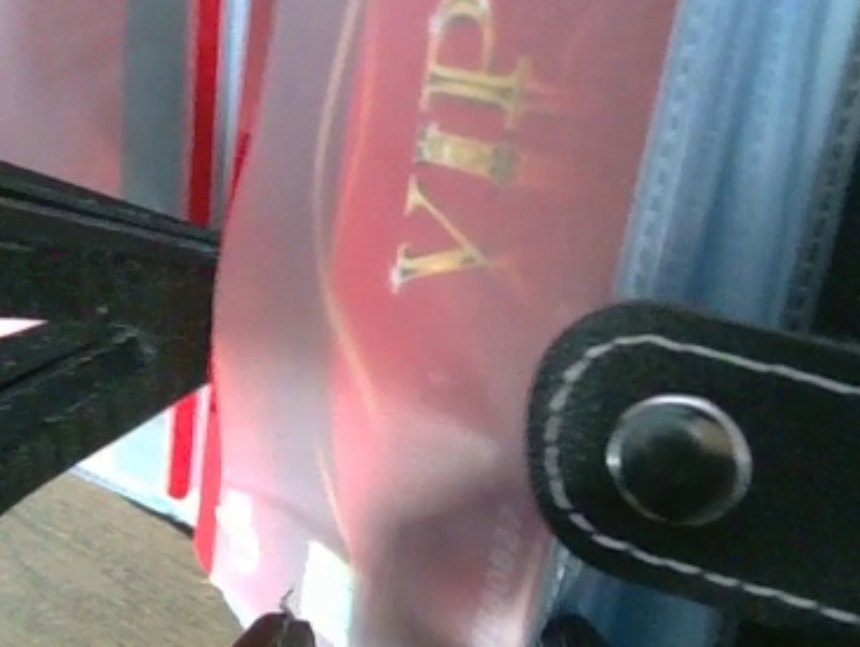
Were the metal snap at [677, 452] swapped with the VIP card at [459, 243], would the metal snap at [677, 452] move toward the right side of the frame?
no
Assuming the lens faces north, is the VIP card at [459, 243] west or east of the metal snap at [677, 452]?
west
